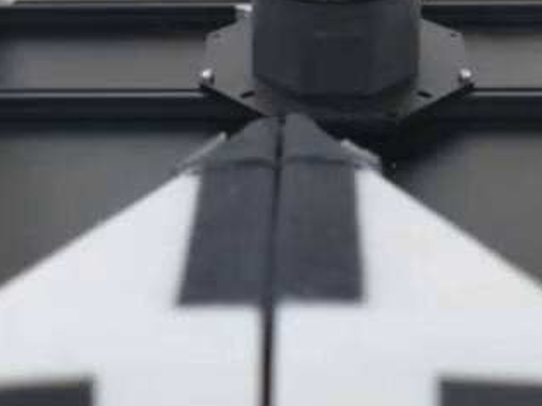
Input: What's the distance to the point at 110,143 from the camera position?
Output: From the viewpoint of this photo, the point at 110,143 is 0.789 m away.
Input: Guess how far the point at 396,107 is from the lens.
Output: Relative to the camera, the point at 396,107 sits at a depth of 0.744 m.
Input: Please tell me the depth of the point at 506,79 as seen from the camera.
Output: The range from the camera to the point at 506,79 is 0.850 m.
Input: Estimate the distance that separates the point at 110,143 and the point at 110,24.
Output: In the real scene, the point at 110,143 and the point at 110,24 are separated by 0.223 m, point to point.
